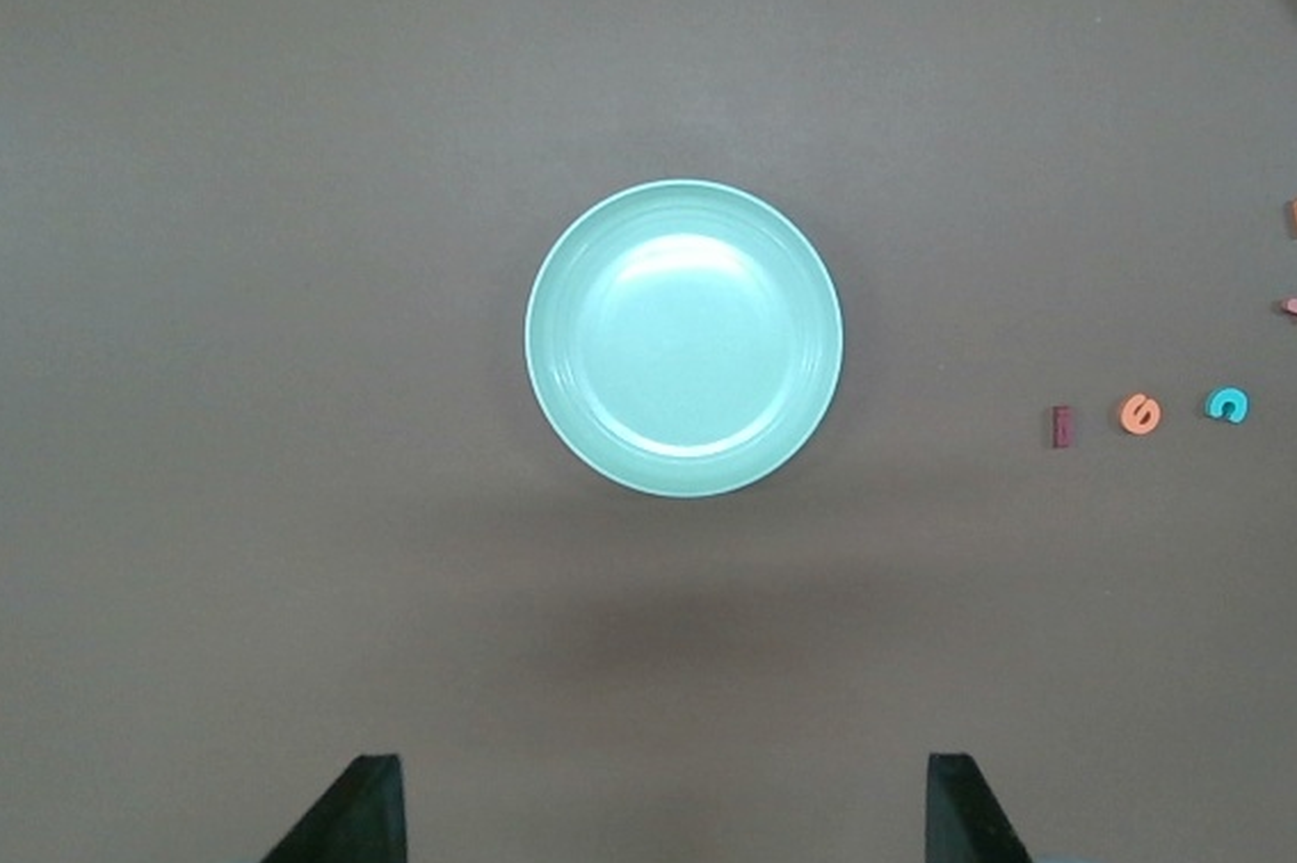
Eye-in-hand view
Question: How broad is the green plate?
Answer: 19.7 centimetres

